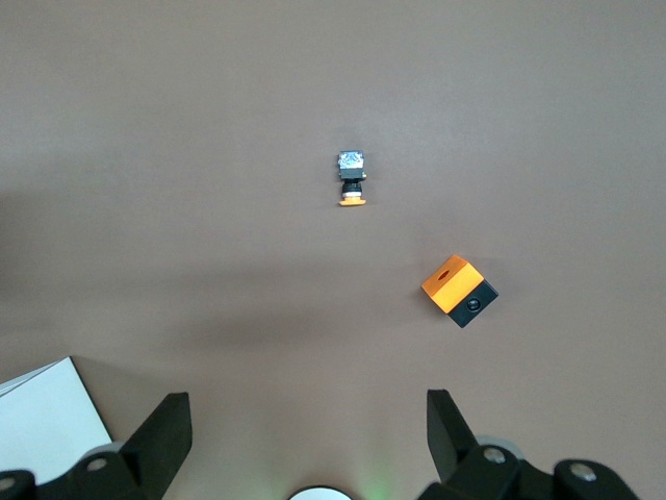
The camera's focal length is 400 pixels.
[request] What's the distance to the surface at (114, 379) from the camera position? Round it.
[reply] 67 centimetres
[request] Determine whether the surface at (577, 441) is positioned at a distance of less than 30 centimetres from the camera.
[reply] nope
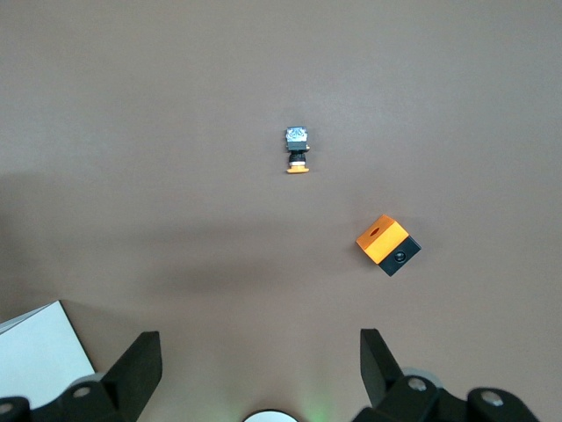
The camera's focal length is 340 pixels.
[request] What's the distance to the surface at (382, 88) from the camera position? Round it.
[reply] 58 centimetres
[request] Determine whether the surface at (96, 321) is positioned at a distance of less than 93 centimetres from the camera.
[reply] yep
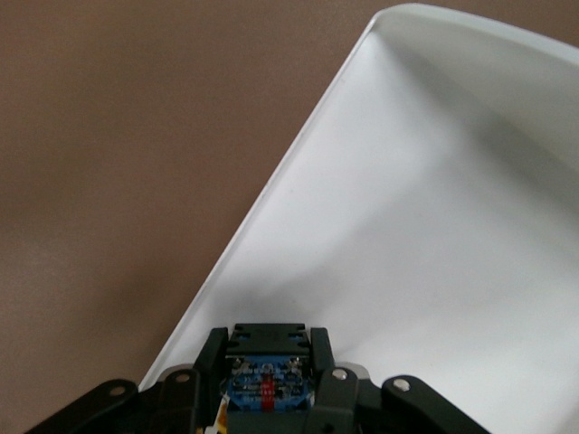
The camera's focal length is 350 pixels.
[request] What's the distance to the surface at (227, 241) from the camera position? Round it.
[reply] 30 centimetres
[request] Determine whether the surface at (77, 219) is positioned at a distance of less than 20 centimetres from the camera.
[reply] nope
